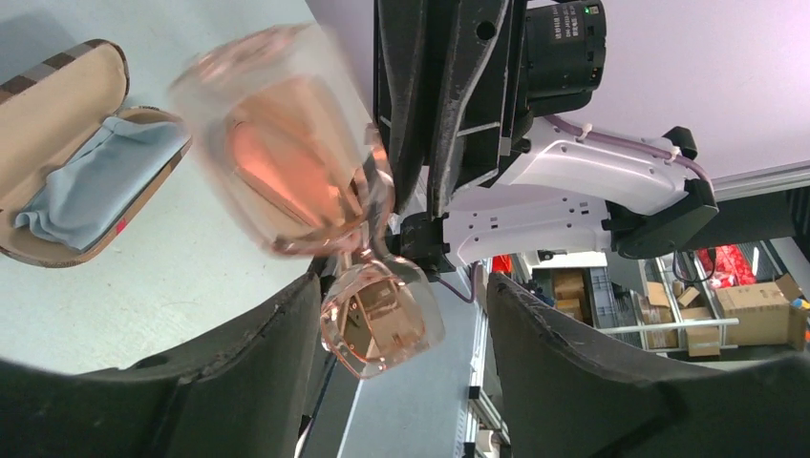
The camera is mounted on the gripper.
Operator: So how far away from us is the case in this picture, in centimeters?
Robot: It's about 27.5 centimeters away.
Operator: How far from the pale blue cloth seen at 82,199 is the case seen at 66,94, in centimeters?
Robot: That's roughly 7.1 centimeters.
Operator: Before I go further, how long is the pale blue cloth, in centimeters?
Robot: Approximately 11.7 centimeters.
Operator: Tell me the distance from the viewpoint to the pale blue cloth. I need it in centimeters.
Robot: That's 27.9 centimeters.
